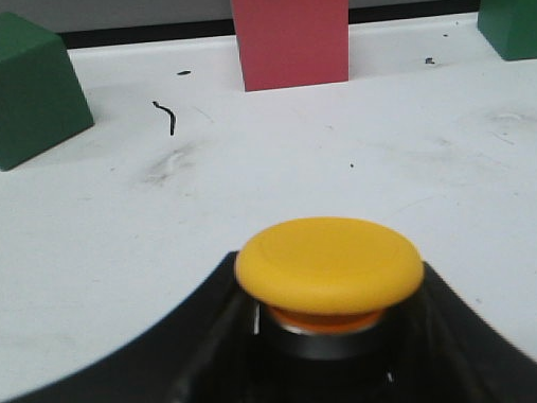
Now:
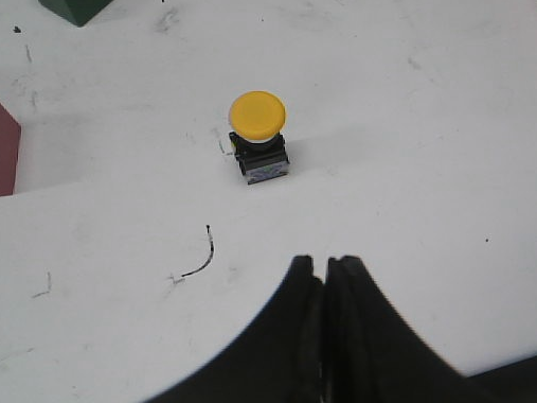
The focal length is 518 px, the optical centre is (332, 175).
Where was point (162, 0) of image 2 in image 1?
[171, 132]
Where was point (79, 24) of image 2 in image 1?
[6, 167]
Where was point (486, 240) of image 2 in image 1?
out of view
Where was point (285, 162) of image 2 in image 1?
out of view
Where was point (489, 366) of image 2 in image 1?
out of view
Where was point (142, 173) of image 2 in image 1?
out of view
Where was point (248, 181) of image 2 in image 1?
out of view
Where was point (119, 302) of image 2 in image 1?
out of view
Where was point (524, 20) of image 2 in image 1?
out of view
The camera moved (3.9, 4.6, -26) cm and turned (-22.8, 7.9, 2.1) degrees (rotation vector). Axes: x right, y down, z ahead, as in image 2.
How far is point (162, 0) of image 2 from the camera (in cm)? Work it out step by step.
In image 1: (171, 132)
Lens distortion: small
Corrected for the turn = (171, 132) rotated by (22.8, -7.9, -2.1) degrees = (55, -96)
Disparity in x = 55 - 162 = -107 px
Pixels from centre = 55 - 332 = -277 px
Depth = (focal length * move right - pixels from centre * move ahead) / disparity = (518 * 3.9 - (-277) * (-26)) / (-107) = (2020.2 - 7202) / (-107) = -5181.8 / (-107) = 48.4 cm
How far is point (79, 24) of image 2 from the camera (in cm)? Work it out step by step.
In image 1: (6, 167)
Lens distortion: small
Corrected for the turn = (6, 167) rotated by (22.8, -7.9, -2.1) degrees = (-147, -50)
Disparity in x = -147 - 79 = -226 px
Pixels from centre = -147 - 332 = -479 px
Depth = (focal length * move right - pixels from centre * move ahead) / disparity = (518 * 3.9 - (-479) * (-26)) / (-226) = (2020.2 - 12454) / (-226) = -10433.8 / (-226) = 46.2 cm
